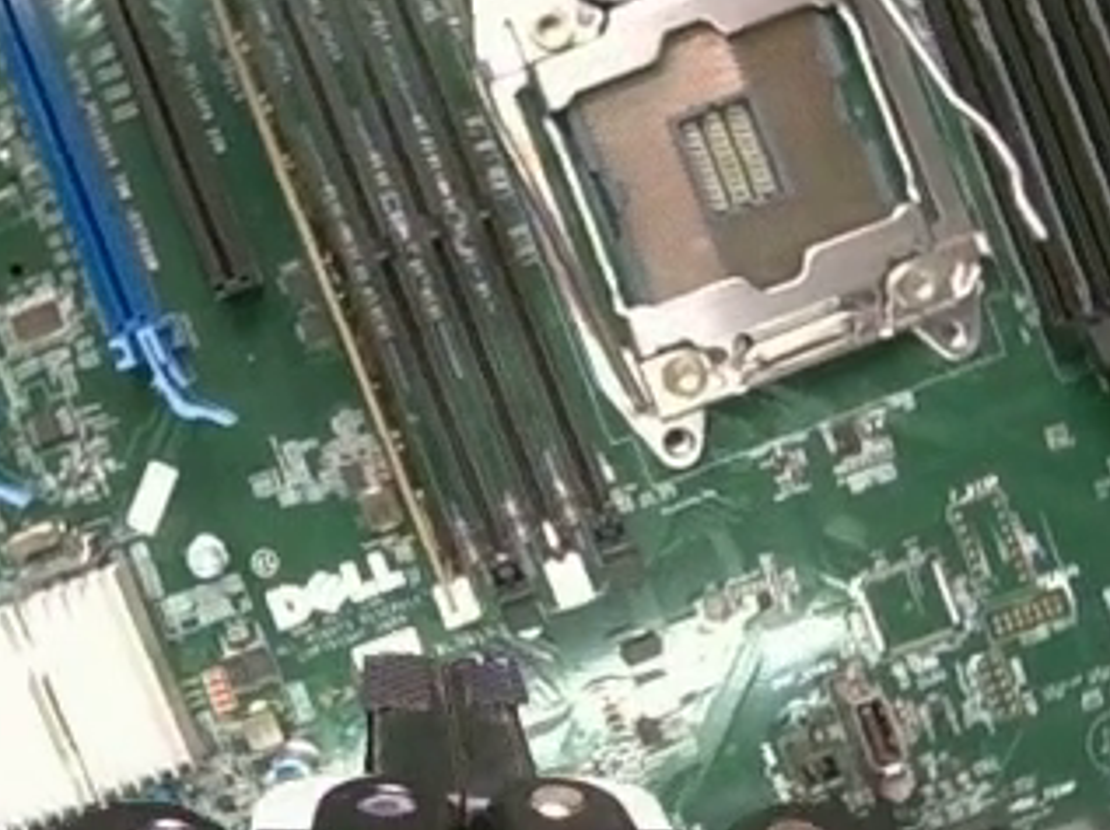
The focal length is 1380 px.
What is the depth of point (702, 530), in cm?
26.5
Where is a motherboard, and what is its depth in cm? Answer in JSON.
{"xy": [453, 89], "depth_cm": 26.5}
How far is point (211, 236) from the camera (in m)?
0.260
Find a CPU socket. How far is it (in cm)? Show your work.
Position in the image: (709, 110)
Endpoints: (536, 230), (935, 77)
Apparent size = √((935 - 536)² + (230 - 77)²) = 427 px
Real size ≈ 8.1 cm
Depth = focal length · real size / apparent size = 1380 · 8.1 / 427 = 26.2 cm
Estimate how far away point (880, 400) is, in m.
0.263
